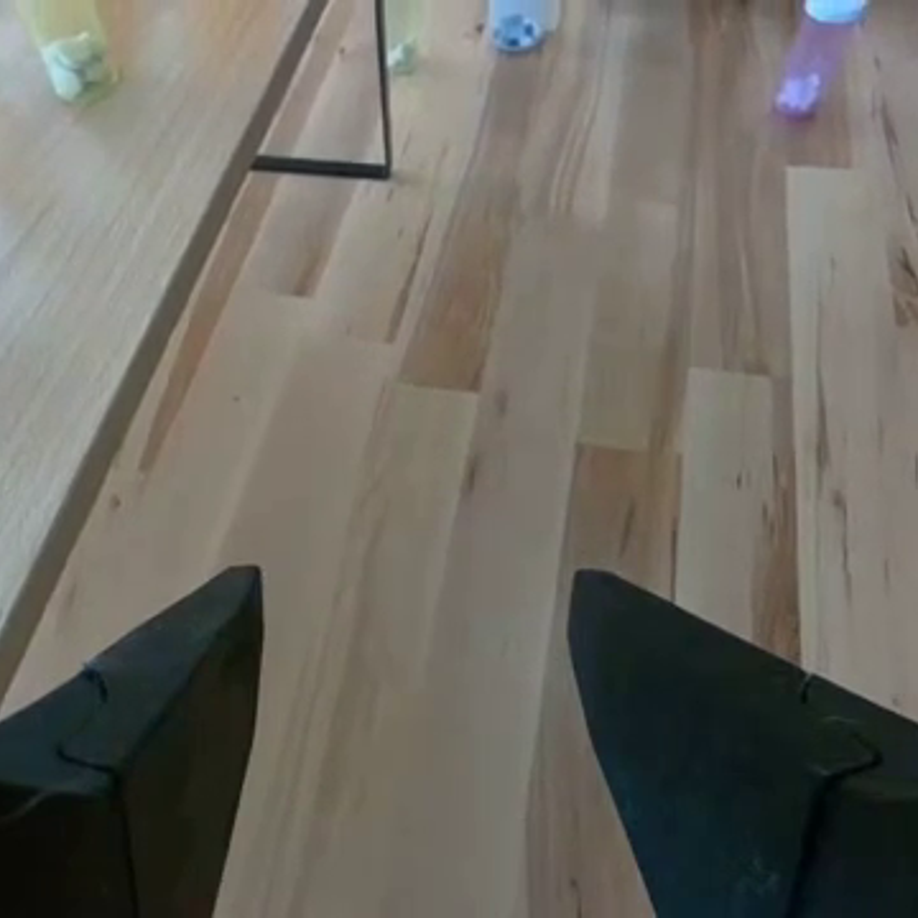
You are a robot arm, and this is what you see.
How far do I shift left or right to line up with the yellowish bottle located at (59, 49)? 10.5 centimeters left.
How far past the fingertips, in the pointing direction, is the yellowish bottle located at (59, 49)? 19.3 centimeters.
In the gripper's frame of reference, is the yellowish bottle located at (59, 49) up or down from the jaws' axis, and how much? 9.1 centimeters up.
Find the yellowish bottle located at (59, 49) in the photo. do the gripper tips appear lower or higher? Lower.
